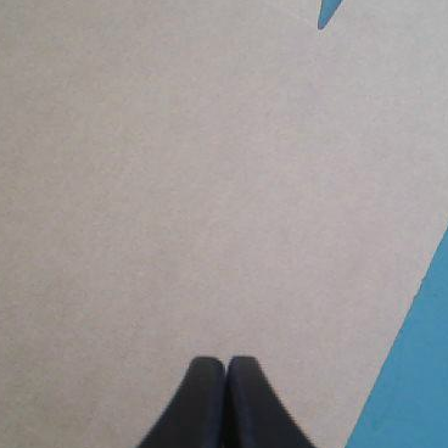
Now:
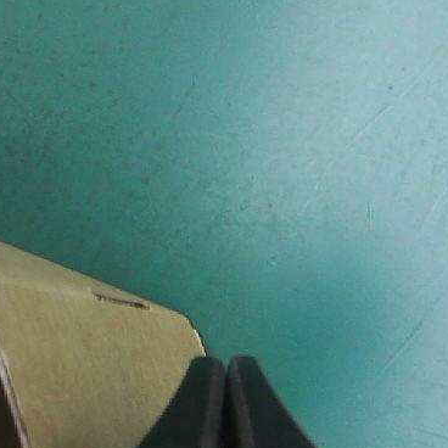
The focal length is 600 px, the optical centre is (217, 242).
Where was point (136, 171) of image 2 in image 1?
out of view
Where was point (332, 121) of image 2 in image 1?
out of view
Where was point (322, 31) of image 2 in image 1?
out of view
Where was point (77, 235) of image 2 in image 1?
out of view
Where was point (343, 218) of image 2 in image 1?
out of view
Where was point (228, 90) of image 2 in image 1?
out of view
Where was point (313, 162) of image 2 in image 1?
out of view
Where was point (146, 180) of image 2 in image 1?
out of view
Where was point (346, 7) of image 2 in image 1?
out of view
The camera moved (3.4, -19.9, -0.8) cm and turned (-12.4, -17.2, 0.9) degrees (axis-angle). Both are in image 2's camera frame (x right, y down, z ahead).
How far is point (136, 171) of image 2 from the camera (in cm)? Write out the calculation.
Same point in image 1: out of view, so can't triangulate
Depth ≈ 28.4 cm
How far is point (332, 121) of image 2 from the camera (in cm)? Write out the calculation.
Same point in image 1: out of view, so can't triangulate
Depth ≈ 26.6 cm
